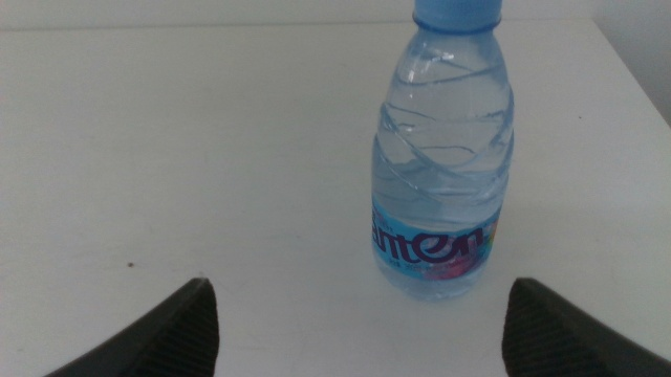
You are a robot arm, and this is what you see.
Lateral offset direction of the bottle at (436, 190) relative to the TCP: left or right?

Right.

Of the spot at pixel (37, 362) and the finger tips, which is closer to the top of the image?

The finger tips.

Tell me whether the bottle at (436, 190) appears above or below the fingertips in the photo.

Above.

